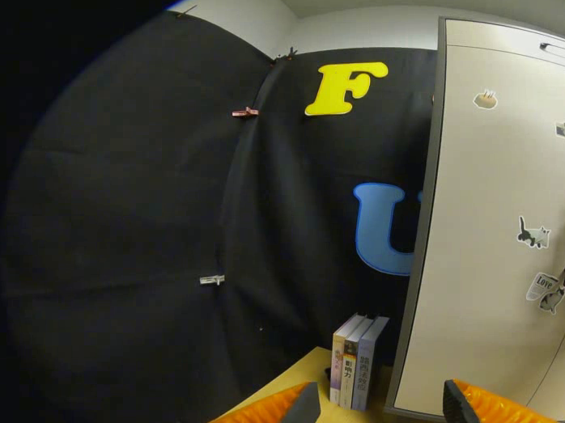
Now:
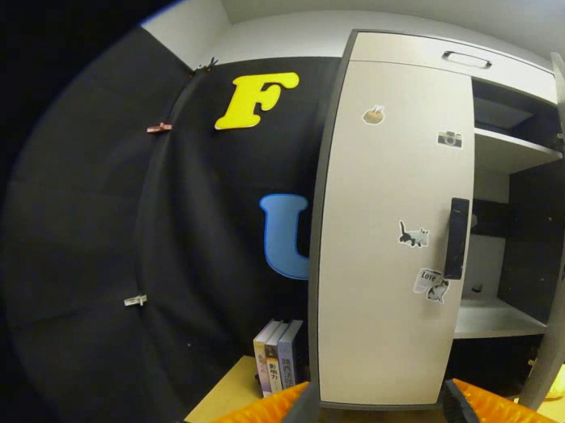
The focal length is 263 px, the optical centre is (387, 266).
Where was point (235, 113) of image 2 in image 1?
[325, 100]
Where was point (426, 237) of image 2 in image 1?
[547, 237]
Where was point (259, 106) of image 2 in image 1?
[350, 94]
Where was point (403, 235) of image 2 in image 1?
[522, 233]
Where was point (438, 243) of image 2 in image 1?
[558, 246]
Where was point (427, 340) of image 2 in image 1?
[530, 354]
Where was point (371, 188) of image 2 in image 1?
[488, 176]
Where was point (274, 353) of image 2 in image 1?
[353, 350]
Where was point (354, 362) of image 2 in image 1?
[443, 371]
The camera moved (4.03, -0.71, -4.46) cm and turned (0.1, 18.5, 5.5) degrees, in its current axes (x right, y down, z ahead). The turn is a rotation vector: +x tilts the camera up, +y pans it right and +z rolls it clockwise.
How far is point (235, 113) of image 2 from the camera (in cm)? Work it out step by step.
Match in image 1: (325, 100)
Lens distortion: too large to triangulate
Depth by eye ≈ 69.3 cm
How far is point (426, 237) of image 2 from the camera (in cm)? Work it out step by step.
Match in image 1: (547, 237)
Lens distortion: too large to triangulate
Depth by eye ≈ 40.9 cm
